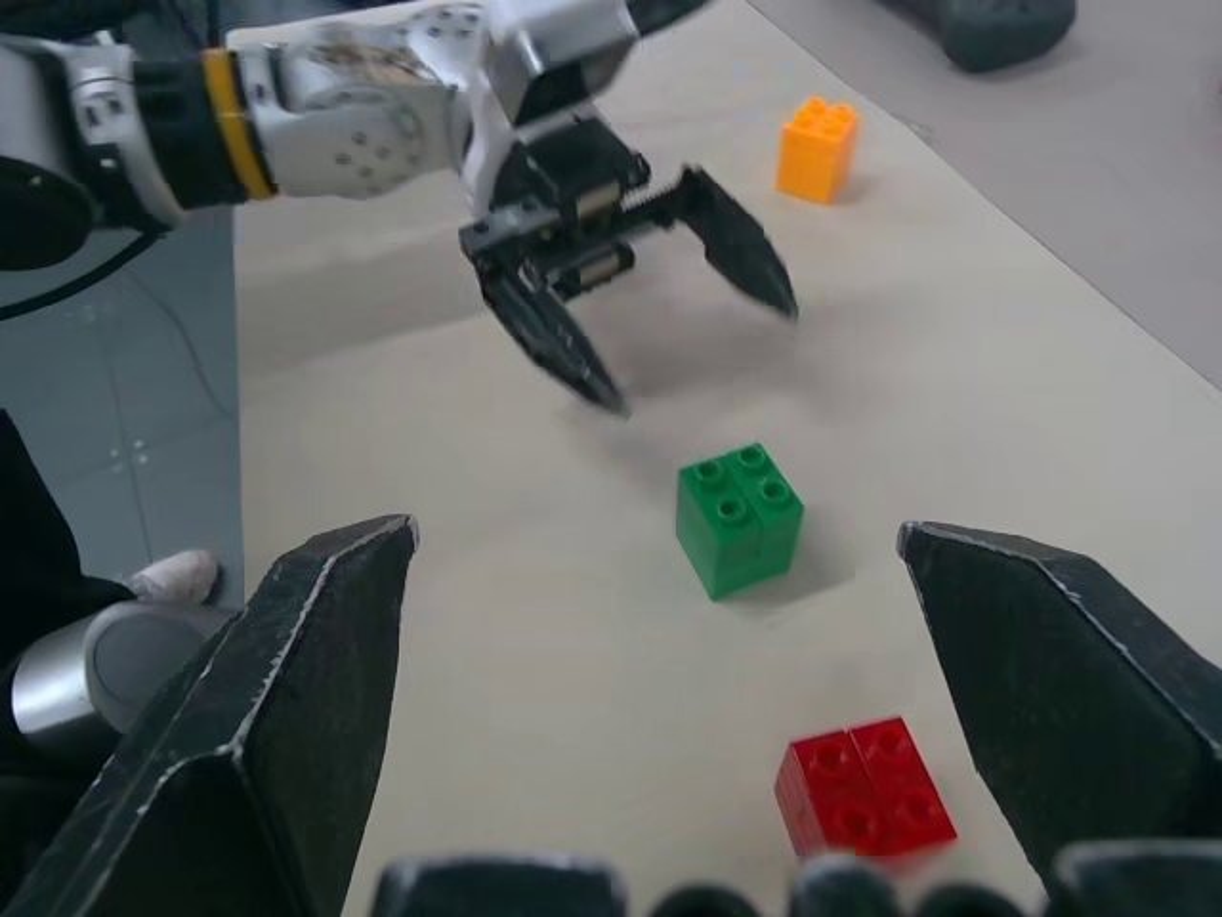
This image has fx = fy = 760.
- Pulling the orange-yellow cube near 821,134 to centre it in the picture: is the trailing edge its left or right side?
- Right
- Which statement about distance from the camera is false: the orange-yellow cube near 821,134 is nearer or the green cube near 739,511 is nearer?
- The orange-yellow cube is nearer
